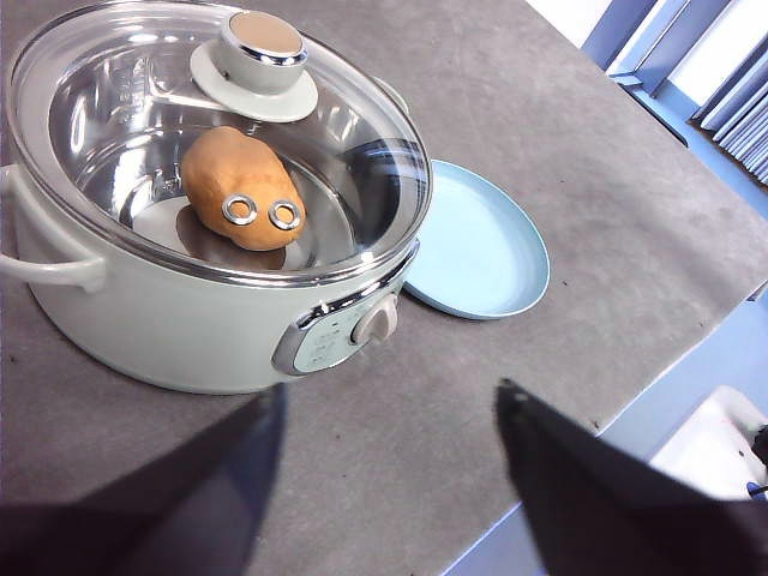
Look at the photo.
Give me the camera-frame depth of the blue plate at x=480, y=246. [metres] It's 0.560 metres away.
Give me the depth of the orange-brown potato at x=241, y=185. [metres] It's 0.357 metres away.
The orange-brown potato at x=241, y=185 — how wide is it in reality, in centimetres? Around 9.4 centimetres across.
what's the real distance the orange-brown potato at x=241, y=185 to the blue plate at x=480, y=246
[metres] The distance is about 0.278 metres.
